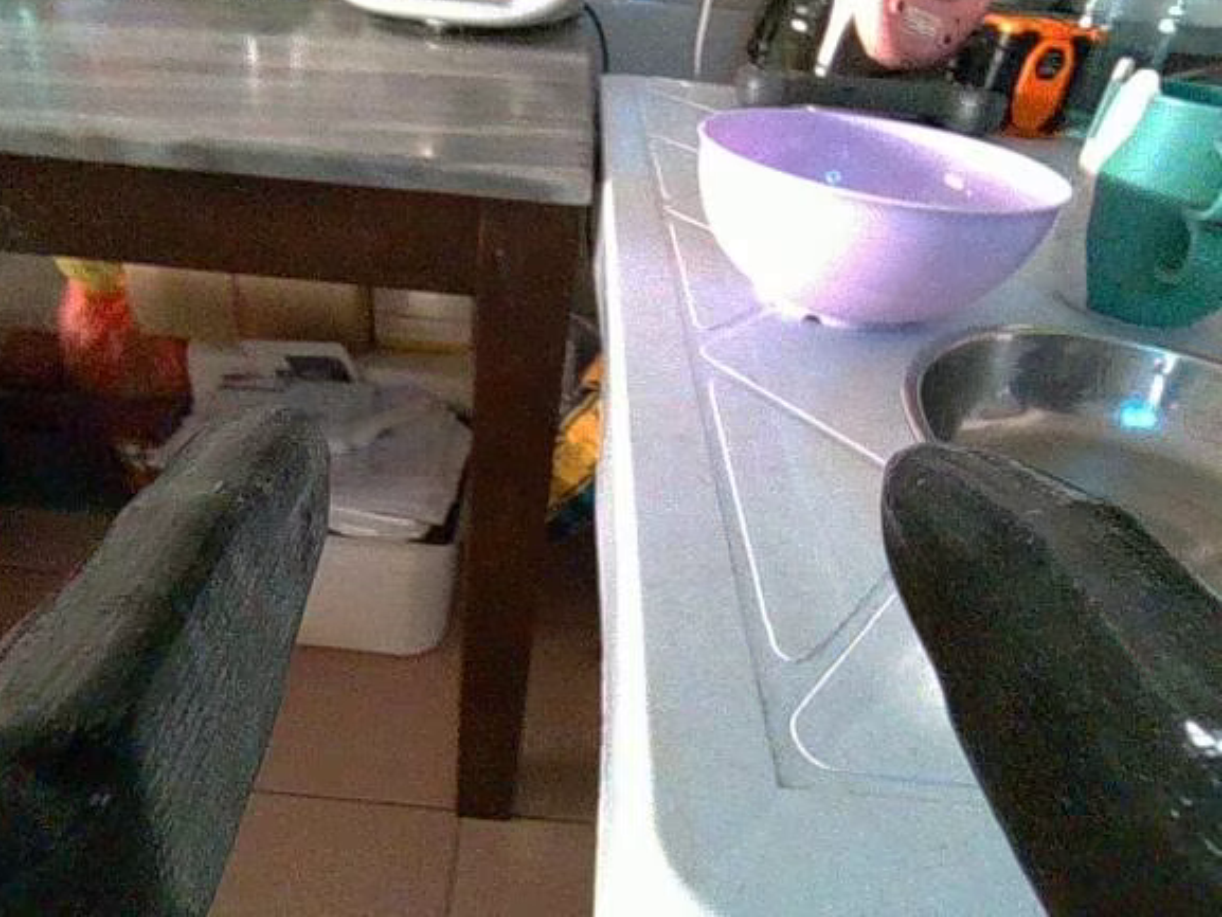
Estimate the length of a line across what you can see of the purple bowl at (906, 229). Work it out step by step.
True span ≈ 12.1 cm
Edge pixels: (700, 190), (1029, 253)
Span in the image = √((1029 − 700)² + (253 − 190)²) = 335 px
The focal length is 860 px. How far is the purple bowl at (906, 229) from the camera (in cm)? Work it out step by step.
Distance from the camera = focal length × true span ÷ span in the image = 860 × 12.1 ÷ 335 = 31.1 cm
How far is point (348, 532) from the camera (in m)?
0.913
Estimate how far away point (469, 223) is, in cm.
51.3
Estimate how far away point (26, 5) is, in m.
0.754
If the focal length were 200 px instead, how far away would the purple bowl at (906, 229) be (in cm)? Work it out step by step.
Distance from the camera = focal length × true span ÷ span in the image = 200 × 12.1 ÷ 335 = 7.2 cm
